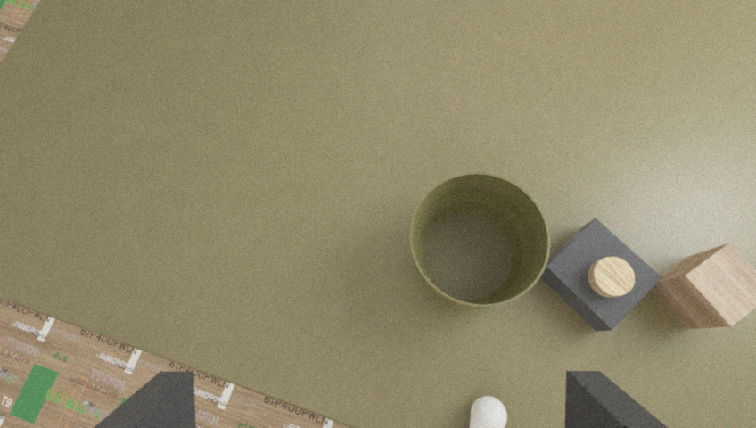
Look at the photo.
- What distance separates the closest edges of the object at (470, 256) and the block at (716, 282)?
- Approximately 4.2 in.
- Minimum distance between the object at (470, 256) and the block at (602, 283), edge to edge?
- Approximately 0.5 in.
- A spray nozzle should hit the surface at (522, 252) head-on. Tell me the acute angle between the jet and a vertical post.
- Approximately 78 degrees.
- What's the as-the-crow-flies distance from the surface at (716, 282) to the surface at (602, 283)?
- Approximately 3.2 in.
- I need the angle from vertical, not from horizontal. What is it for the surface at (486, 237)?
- Approximately 90 degrees.
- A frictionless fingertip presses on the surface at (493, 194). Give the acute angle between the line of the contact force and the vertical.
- Approximately 82 degrees.
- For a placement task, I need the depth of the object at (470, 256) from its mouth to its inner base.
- Approximately 2.7 in.
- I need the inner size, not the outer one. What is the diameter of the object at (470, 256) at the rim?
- Approximately 4.0 in.
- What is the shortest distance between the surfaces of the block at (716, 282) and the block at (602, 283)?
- Approximately 0.2 in.
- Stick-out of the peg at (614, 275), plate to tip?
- Approximately 0.5 in.
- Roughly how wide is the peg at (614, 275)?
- Approximately 1.2 in.
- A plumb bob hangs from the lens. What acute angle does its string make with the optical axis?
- Approximately 17 degrees.
